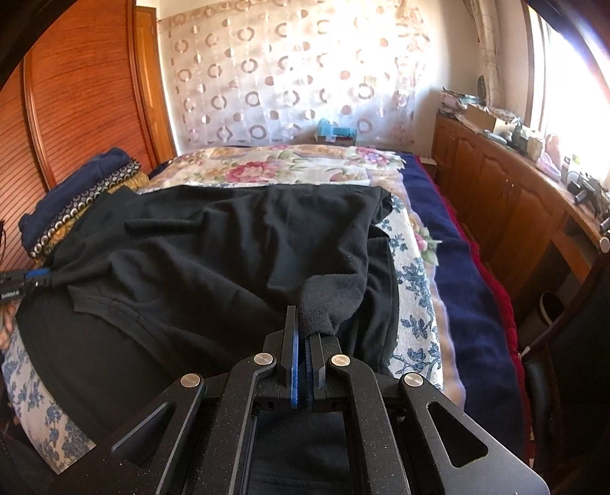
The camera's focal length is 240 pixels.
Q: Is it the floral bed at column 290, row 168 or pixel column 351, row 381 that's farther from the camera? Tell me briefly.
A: The more distant is the floral bed at column 290, row 168.
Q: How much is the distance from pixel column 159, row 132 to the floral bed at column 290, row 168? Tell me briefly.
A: Best guess: 159.6 cm.
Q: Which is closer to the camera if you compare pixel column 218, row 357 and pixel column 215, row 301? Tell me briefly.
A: Pixel column 218, row 357 sits closer.
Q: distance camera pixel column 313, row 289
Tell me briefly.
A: Around 12.9 cm.
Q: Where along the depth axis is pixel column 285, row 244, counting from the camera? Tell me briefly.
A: Roughly 21.3 cm from the viewpoint.
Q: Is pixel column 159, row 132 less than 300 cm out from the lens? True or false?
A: True.
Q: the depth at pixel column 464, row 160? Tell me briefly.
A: It's about 120.4 cm away.
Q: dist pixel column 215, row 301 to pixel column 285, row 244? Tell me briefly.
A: I get 8.1 cm.
